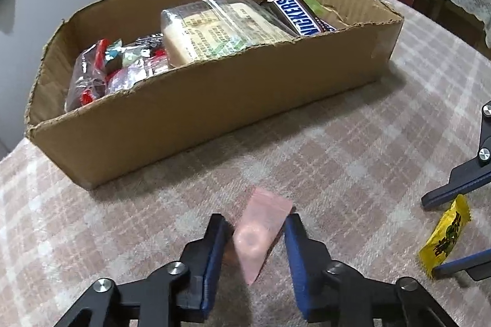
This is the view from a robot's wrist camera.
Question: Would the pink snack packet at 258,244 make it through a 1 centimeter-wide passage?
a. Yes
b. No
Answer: b. No

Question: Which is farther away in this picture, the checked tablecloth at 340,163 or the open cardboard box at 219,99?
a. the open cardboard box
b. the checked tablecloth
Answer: b. the checked tablecloth

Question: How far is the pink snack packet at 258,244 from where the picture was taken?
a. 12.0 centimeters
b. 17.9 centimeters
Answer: a. 12.0 centimeters

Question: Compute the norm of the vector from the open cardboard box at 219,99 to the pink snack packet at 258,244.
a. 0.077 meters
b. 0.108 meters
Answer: a. 0.077 meters

